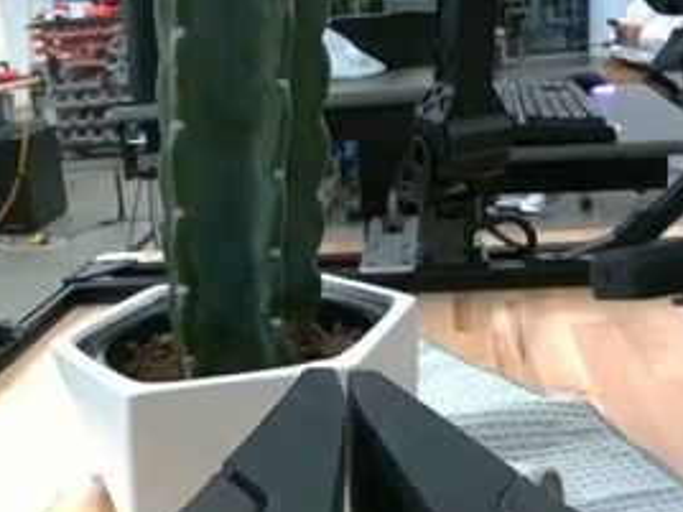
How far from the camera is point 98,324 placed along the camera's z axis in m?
0.362

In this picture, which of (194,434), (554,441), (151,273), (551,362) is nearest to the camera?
(194,434)

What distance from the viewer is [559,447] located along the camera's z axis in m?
0.483

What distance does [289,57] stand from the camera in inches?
12.22

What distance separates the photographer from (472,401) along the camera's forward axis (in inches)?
21.78

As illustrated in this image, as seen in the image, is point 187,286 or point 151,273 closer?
point 187,286

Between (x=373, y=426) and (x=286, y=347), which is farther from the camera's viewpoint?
(x=286, y=347)

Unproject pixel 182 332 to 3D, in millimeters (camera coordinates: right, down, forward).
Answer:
(-64, 30, 322)

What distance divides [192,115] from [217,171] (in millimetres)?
23

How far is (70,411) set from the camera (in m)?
0.594

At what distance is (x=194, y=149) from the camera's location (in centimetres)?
30.2

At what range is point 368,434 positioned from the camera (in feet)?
0.282

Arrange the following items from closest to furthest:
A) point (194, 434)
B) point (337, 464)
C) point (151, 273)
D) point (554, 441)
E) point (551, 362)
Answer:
point (337, 464), point (194, 434), point (554, 441), point (551, 362), point (151, 273)

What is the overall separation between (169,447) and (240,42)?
14.7cm

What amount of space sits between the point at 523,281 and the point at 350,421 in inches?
27.96

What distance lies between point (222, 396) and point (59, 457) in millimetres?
296

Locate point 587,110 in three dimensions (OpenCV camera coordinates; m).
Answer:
(0.320, -0.191, 1.120)

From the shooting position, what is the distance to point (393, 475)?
78 millimetres

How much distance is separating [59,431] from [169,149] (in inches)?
13.28

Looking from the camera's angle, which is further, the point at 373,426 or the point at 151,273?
the point at 151,273

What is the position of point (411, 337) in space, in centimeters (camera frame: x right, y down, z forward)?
(2.8, 3.4, 34.4)

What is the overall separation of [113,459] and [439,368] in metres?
0.339

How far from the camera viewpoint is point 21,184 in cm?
433.8
